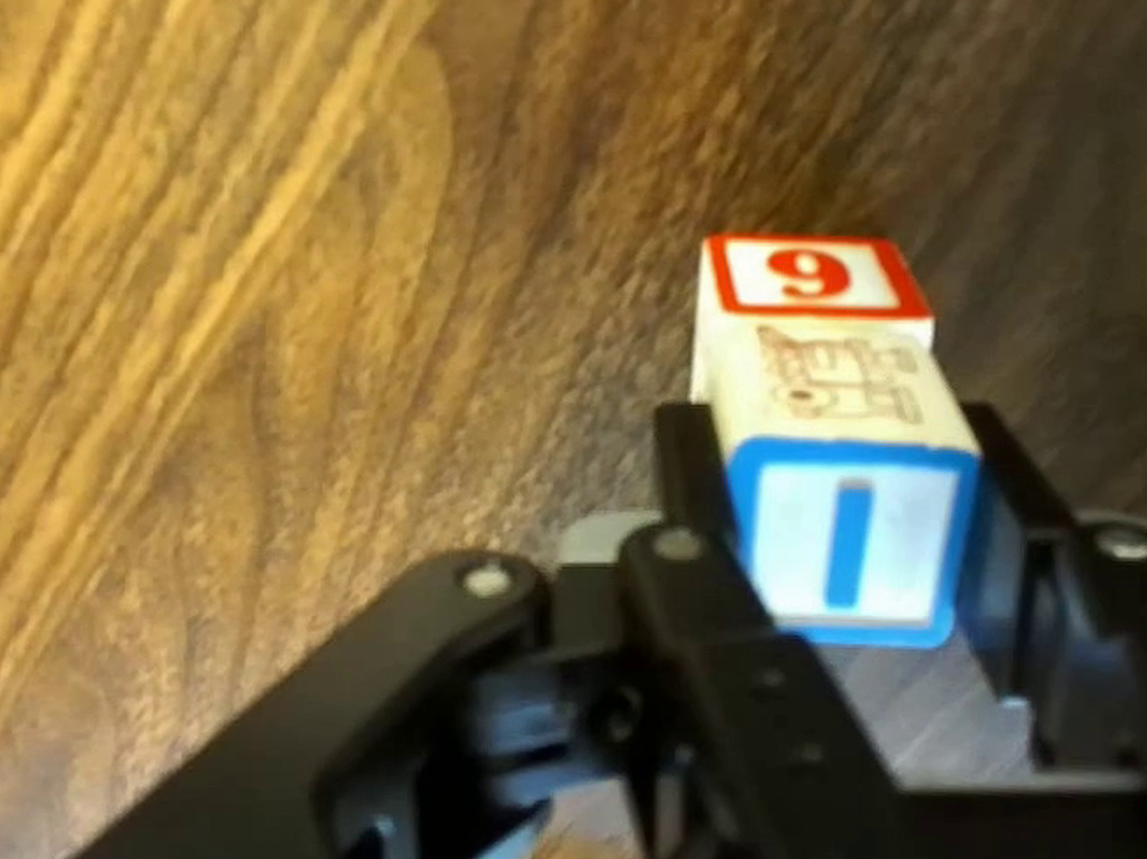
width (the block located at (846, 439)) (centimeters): 2.9
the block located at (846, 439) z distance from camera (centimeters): 14.6
